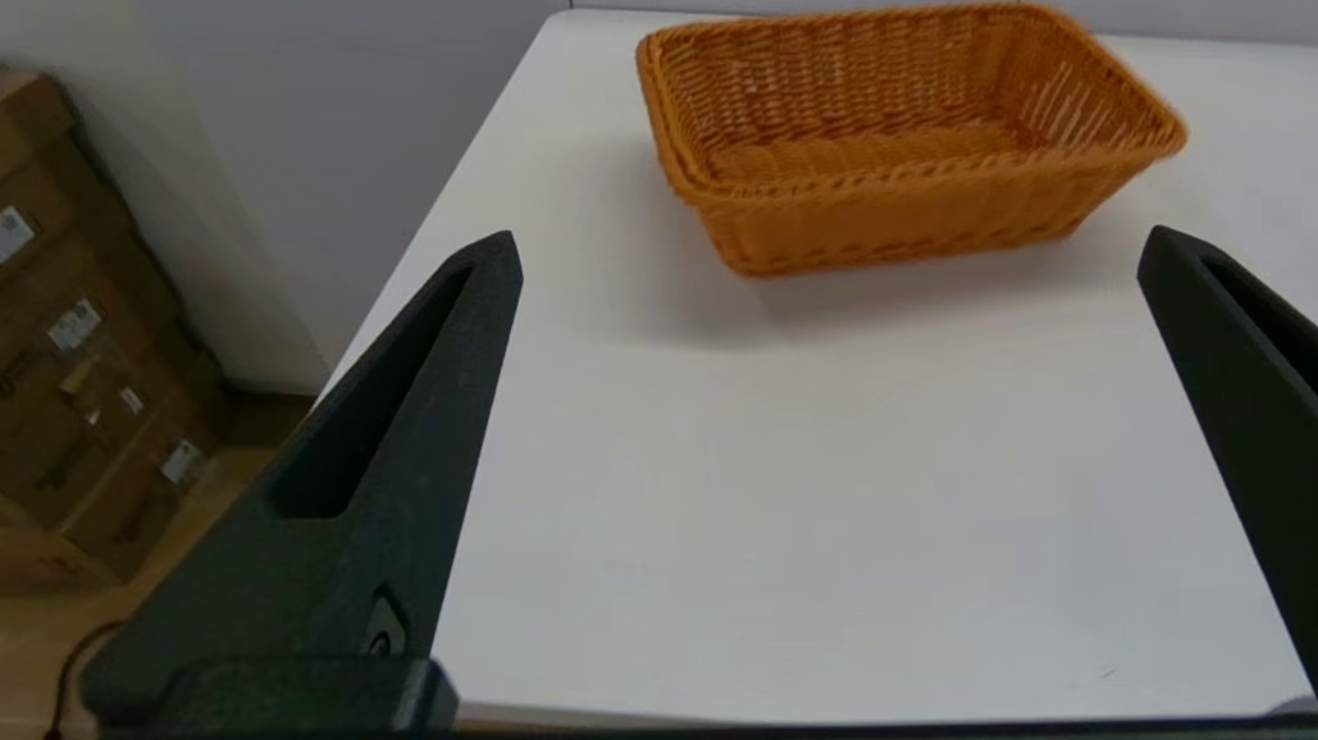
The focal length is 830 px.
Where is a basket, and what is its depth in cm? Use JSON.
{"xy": [897, 133], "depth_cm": 60.9}
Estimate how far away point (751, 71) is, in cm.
56.5
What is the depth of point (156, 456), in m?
1.124
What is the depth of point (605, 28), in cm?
72.5
